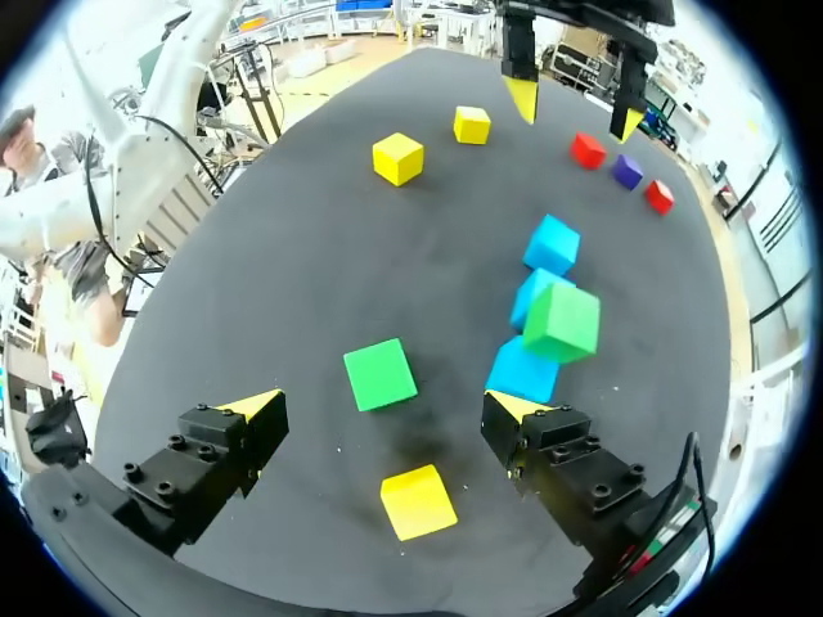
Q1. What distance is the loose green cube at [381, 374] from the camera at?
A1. About 12.8 cm

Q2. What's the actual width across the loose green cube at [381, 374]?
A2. About 3.0 cm

